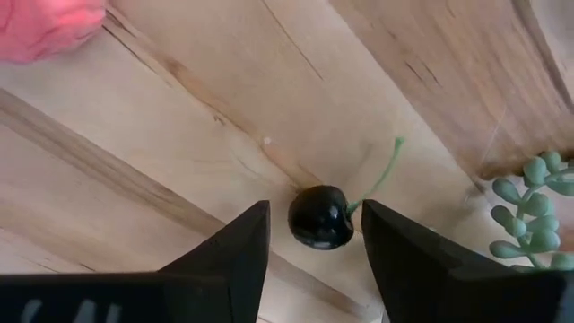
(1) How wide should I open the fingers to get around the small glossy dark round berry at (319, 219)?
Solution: Approximately 2.4 centimeters
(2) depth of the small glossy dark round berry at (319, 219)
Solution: Approximately 11.3 centimeters
